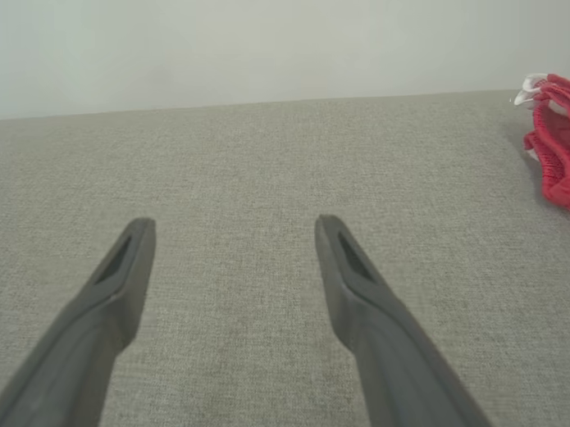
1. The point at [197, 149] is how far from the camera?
About 34.2cm from the camera.
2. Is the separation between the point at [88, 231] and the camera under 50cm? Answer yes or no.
Yes.
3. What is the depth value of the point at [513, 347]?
The depth is 19.3cm.
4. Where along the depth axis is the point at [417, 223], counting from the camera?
Estimated at 25.6cm.
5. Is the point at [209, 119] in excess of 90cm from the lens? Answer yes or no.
No.
